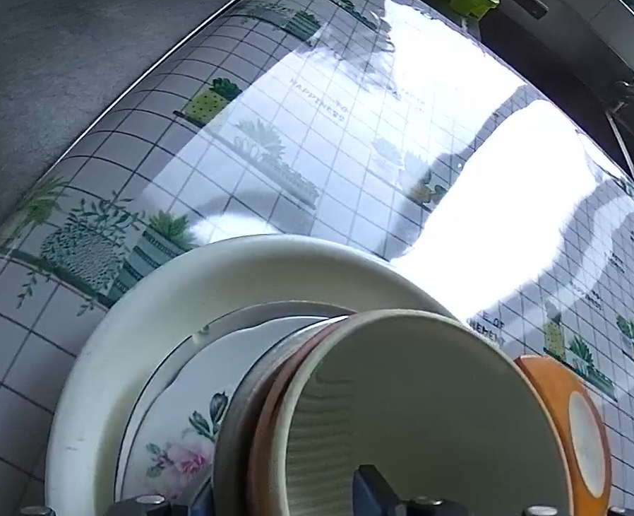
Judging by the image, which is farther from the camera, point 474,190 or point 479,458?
point 474,190

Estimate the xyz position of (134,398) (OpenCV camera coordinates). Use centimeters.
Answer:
(-6.2, 4.7, 16.6)

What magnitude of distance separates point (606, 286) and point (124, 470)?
49.8cm

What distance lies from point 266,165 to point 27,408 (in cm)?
19.7

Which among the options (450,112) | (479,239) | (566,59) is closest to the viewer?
(479,239)

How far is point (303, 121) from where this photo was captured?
1.166 feet

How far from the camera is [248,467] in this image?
121 millimetres

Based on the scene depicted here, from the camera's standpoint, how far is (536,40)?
1074 millimetres

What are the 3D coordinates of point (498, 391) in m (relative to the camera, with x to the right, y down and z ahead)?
(0.063, 0.044, 0.169)

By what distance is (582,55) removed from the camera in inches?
42.76

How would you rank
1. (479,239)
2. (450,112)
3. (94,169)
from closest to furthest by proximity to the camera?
1. (94,169)
2. (479,239)
3. (450,112)

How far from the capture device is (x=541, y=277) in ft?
1.37

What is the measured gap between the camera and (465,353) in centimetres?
16.8

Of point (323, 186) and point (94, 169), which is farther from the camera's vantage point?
point (323, 186)

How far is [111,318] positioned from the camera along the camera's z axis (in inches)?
6.76

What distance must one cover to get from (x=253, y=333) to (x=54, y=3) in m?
0.34

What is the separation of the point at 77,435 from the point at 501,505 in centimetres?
14.5

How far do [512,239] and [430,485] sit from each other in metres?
0.30

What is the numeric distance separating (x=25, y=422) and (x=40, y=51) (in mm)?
278

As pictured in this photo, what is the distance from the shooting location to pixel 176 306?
0.19m

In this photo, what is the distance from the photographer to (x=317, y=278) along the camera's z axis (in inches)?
9.36

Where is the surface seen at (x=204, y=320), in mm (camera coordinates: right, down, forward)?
(-43, 24, 197)
